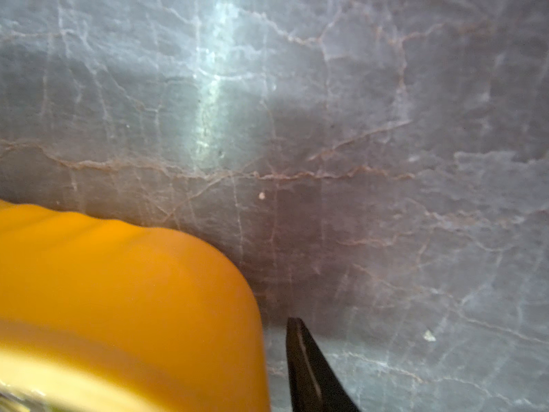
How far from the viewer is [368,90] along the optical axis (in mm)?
82

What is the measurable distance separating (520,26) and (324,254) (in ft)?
0.301

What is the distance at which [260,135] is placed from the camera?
0.084 metres

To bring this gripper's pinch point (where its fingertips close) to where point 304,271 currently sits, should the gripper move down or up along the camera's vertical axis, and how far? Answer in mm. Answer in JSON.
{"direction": "up", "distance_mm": 24}

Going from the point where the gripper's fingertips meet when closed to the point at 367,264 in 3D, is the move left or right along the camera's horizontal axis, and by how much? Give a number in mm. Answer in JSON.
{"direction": "right", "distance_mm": 47}

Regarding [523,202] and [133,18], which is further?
[523,202]

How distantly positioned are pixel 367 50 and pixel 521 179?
71 mm

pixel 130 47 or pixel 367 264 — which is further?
pixel 367 264

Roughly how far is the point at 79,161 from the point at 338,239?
0.106 m

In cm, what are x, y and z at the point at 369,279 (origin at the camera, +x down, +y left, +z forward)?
(2.8, -3.9, 10.1)

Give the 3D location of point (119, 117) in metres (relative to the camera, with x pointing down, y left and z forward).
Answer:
(-0.030, 0.057, 0.079)

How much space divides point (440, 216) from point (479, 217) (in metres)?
0.014

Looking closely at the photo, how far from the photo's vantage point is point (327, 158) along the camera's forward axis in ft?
0.286

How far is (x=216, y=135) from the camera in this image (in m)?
0.083

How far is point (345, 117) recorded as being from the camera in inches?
3.30

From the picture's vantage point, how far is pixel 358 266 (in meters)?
0.100

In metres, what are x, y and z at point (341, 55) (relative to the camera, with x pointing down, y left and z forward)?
(-0.046, -0.022, 0.079)

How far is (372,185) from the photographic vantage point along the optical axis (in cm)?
9.1

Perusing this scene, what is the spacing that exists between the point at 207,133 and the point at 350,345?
4.19 inches

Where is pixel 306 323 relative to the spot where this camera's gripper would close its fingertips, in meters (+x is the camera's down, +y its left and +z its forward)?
(0.000, -0.023, 0.011)

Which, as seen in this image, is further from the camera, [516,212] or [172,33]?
[516,212]

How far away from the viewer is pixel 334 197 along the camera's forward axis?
0.091m

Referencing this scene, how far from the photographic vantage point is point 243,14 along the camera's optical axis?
0.241 ft

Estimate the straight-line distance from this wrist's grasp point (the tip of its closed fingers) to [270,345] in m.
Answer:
0.018

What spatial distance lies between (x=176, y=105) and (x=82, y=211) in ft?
0.187
